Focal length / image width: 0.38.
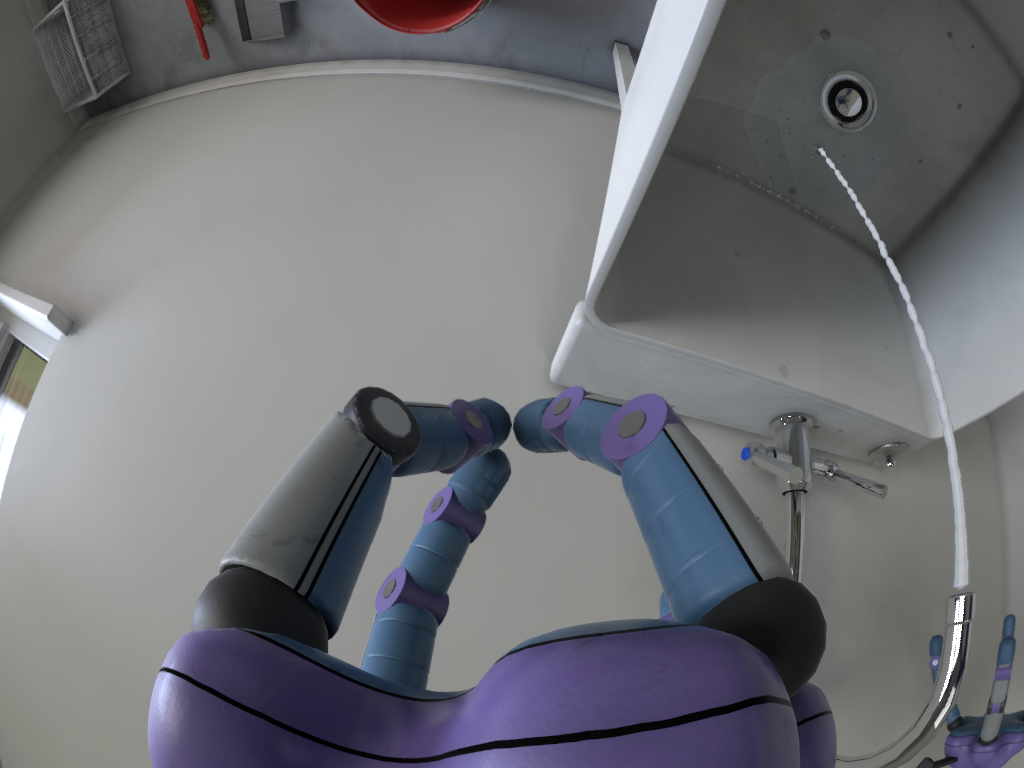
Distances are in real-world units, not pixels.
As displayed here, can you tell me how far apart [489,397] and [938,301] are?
26.19 inches

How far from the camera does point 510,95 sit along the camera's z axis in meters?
0.717

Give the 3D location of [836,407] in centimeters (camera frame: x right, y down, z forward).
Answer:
(34.4, 2.5, 31.4)

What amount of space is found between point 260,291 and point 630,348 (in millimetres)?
443

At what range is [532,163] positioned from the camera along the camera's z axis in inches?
23.11

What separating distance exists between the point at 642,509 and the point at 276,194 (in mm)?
679

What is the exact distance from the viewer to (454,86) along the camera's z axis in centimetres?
71.9

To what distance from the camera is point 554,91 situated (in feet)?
2.421

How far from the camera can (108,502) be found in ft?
0.894

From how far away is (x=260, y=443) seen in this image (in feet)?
1.118

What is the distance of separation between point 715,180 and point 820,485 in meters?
0.424

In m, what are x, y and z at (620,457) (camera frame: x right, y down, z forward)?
(0.027, 0.018, 0.092)

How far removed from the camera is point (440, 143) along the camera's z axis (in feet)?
1.939

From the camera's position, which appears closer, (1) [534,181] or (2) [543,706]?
(2) [543,706]

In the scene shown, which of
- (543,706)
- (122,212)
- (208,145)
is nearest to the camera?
(543,706)

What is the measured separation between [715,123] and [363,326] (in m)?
0.497

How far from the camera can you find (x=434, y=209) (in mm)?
508

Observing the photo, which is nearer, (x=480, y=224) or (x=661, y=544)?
(x=661, y=544)

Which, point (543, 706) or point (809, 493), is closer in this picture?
point (543, 706)

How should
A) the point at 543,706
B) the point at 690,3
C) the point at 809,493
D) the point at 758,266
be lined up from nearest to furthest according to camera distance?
the point at 543,706 < the point at 690,3 < the point at 758,266 < the point at 809,493

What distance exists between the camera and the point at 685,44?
0.116m

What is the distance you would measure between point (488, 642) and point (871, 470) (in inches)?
23.44

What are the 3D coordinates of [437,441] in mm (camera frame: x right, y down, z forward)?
(-22, 17, 111)
